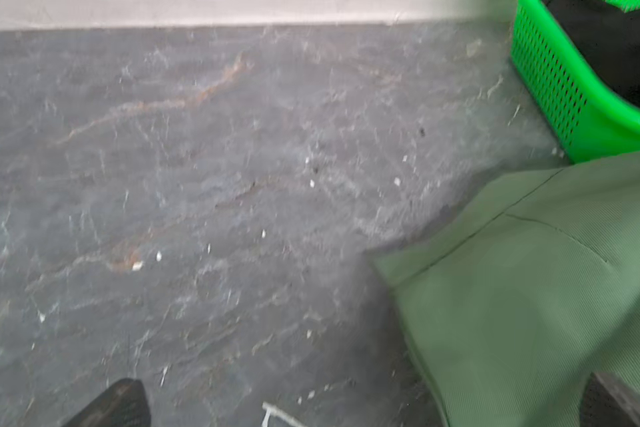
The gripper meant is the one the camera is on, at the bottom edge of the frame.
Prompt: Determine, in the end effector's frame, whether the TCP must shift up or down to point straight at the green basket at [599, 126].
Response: You'd move down.

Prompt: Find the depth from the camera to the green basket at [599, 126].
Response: It's 14.2 inches away.

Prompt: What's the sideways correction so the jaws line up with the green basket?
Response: Best guess: 7.4 inches right.

